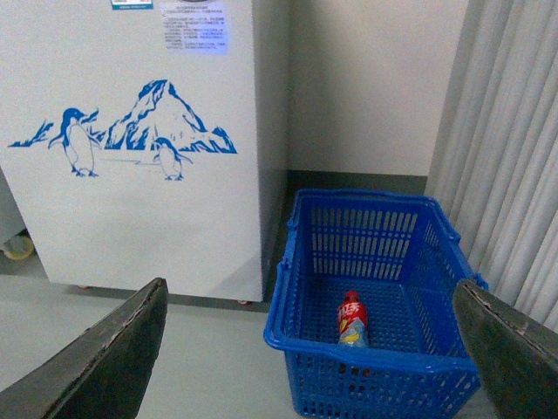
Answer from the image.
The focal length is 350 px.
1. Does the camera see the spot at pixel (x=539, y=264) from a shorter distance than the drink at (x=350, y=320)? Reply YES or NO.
YES
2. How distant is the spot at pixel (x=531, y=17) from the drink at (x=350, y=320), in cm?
61.1 cm
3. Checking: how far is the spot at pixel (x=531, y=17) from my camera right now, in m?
0.551 m
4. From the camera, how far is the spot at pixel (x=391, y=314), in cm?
77.9 cm
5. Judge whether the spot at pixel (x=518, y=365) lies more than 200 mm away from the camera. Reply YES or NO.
NO
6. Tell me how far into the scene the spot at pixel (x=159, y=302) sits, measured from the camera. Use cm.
9.2 cm
